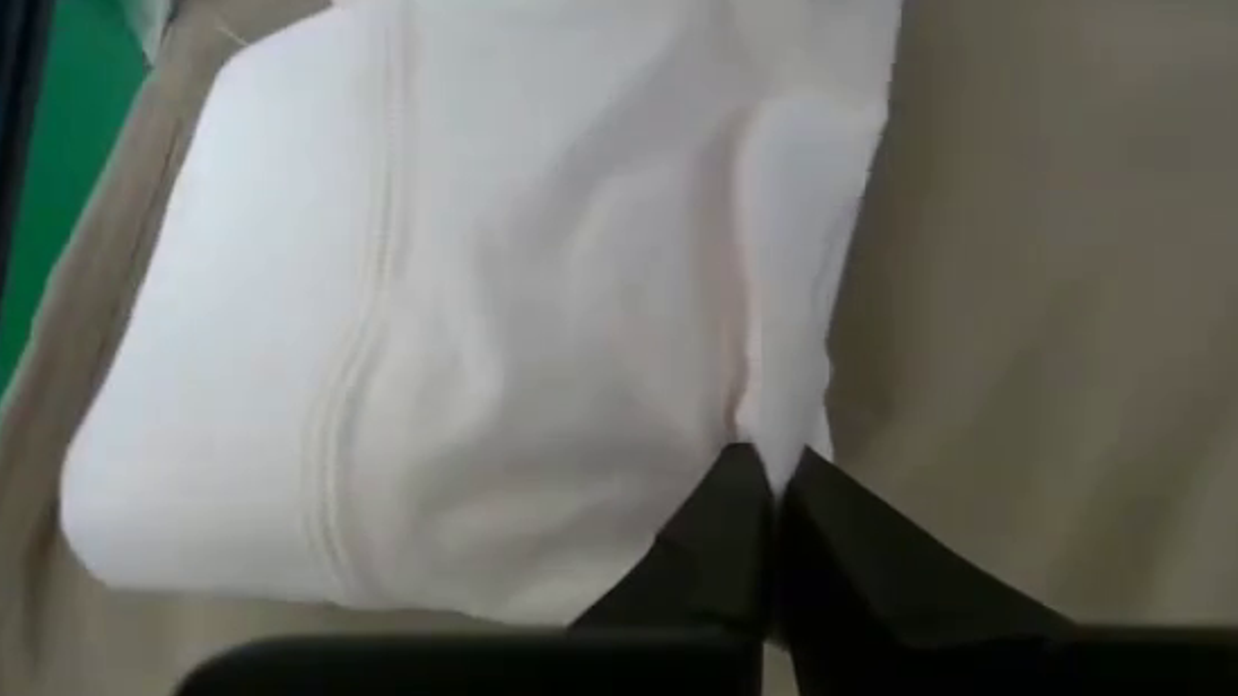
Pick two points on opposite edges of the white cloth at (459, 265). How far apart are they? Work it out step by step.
Real size ≈ 11.9 cm
Endpoints: (161, 240), (832, 298)
Apparent size = √((832 - 161)² + (298 - 240)²) = 674 px
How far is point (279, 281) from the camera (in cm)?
12.3
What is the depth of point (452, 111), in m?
0.124
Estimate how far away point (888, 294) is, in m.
0.126
